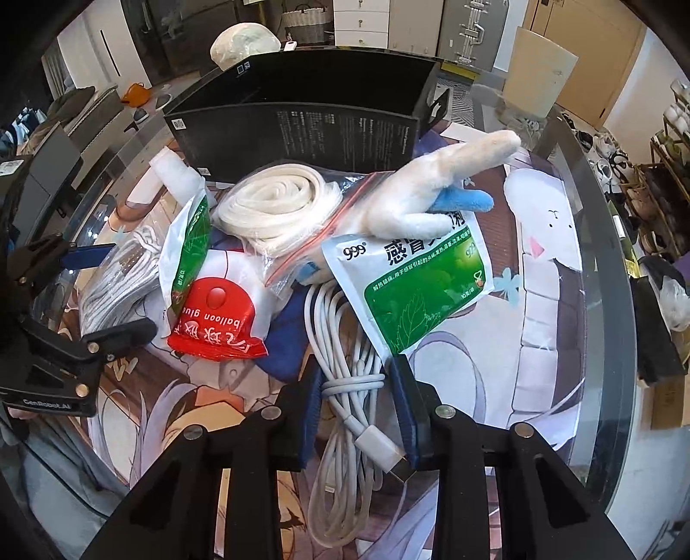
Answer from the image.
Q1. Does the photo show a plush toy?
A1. Yes

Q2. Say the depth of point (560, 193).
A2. 179 mm

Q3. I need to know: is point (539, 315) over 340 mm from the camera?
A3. No

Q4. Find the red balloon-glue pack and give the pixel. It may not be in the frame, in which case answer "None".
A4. (215, 318)

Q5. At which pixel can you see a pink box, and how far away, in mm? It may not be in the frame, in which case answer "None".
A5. None

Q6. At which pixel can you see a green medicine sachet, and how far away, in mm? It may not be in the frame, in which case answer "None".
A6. (414, 284), 109 mm

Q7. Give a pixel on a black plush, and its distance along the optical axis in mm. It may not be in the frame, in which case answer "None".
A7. None

